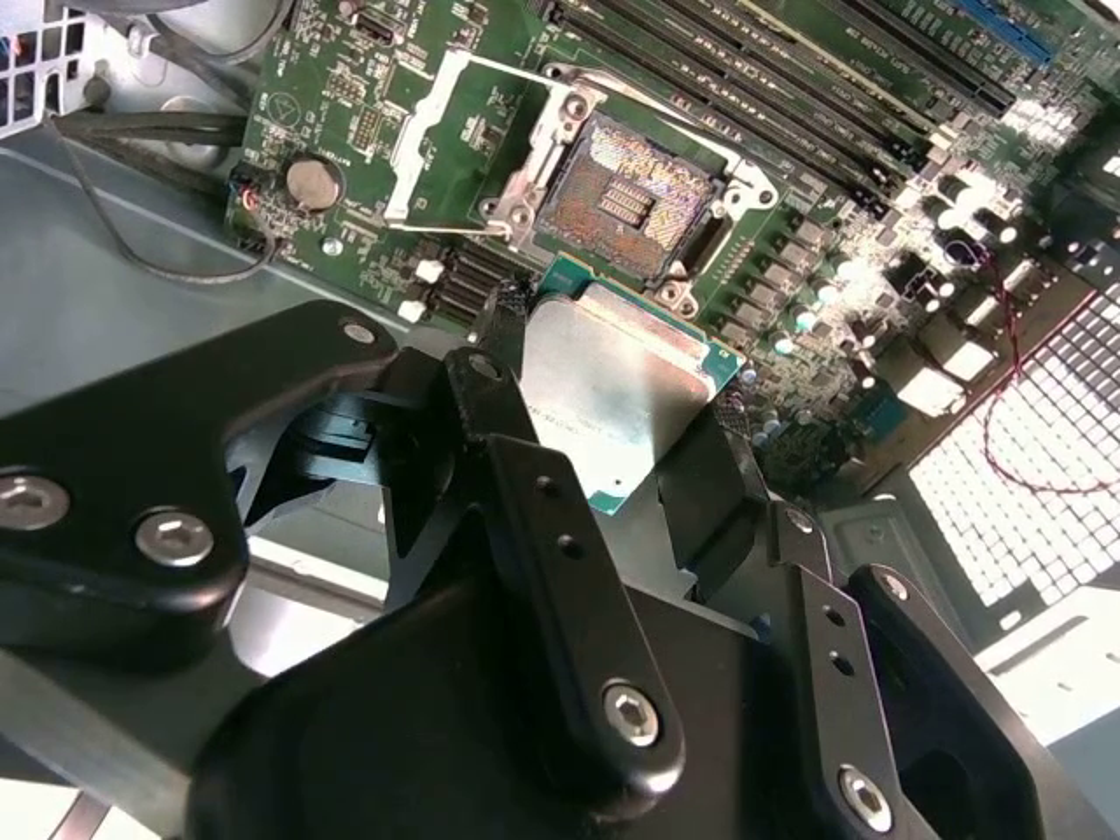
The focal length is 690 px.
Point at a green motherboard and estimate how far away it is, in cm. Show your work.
Pixel: (788, 170)
Edges: (284, 244), (1028, 244)
Span in the image = 1028 - 284 = 744 px
Real span ≈ 30.3 cm
Distance from the camera = focal length · real span / span in the image = 690 · 30.3 / 744 = 28.1 cm
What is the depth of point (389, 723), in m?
0.061
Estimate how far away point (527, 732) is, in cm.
6.6
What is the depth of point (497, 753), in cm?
6.3
